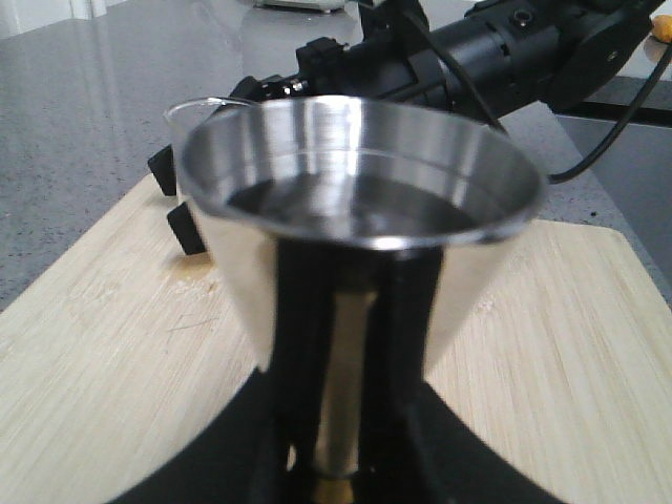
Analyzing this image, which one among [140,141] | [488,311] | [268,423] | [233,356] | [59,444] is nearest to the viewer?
[268,423]

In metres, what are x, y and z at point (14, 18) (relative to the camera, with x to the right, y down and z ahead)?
(-0.388, -0.255, 0.627)

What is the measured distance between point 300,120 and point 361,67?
0.170 m

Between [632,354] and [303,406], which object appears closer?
[303,406]

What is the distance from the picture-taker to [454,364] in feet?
0.650

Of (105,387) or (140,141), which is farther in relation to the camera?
(140,141)

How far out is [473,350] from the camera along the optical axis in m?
0.205

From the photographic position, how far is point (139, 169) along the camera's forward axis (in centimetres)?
35.7

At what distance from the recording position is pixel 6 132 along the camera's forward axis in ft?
1.281

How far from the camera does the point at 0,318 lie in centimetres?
20.1

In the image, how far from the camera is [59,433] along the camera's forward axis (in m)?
0.162

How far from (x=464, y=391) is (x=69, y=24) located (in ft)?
2.368

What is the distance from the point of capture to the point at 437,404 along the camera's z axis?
0.082 metres

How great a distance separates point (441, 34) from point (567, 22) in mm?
64

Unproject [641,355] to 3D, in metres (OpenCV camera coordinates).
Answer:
(0.122, 0.050, 0.210)

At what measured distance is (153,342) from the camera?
197 millimetres

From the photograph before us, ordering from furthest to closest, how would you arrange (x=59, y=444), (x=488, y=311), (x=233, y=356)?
(x=488, y=311)
(x=233, y=356)
(x=59, y=444)

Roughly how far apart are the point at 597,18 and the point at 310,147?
0.778ft

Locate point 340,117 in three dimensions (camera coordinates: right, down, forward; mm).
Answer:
(1, -19, 87)

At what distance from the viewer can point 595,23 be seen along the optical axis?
0.259 m

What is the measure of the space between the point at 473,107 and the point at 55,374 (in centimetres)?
21.6

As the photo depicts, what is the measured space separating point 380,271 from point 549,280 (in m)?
0.222

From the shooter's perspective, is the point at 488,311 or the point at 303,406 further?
the point at 488,311
